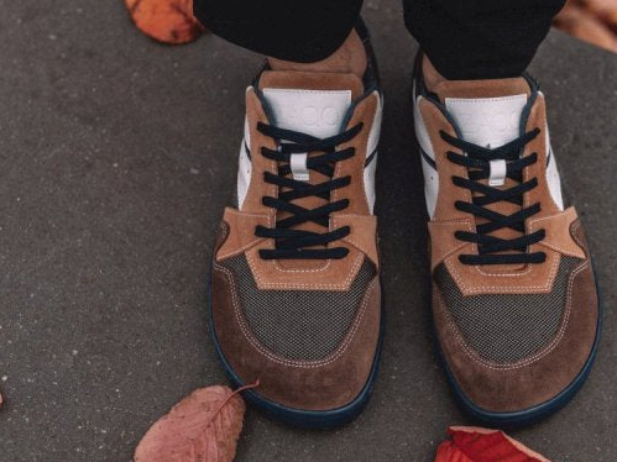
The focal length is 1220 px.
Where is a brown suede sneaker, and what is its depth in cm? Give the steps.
Position in the image: (303, 243)
Opposite edges: (292, 421), (359, 29)
Apparent size = sqrt((359 - 292)**2 + (421 - 29)**2) = 398 px
Physical size ~ 24.3 cm
Distance = focal length * physical size / apparent size = 1220 * 24.3 / 398 = 74.5 cm
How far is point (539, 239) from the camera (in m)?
0.75
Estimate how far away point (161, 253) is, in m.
0.80
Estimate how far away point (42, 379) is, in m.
0.76
